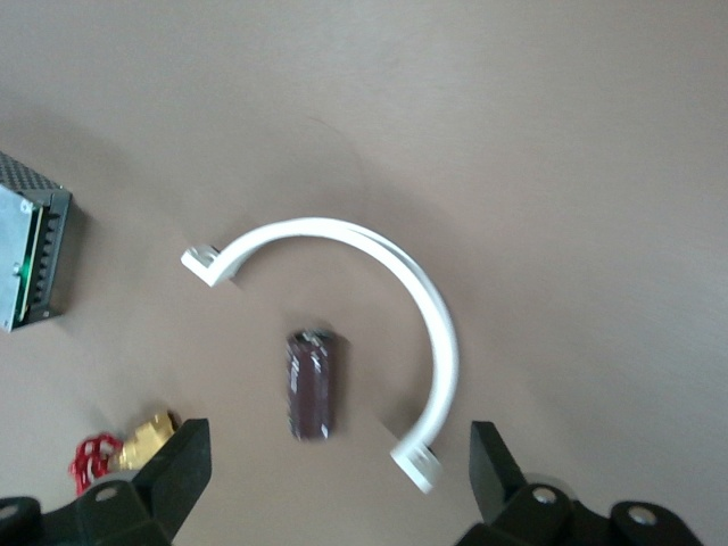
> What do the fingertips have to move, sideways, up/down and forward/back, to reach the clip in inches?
The clip is 1.5 inches right, 1.5 inches up and 2.7 inches forward.
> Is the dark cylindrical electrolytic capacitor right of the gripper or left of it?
Confirmed: left.
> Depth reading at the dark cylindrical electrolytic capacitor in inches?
Roughly 10.1 inches from the viewpoint.
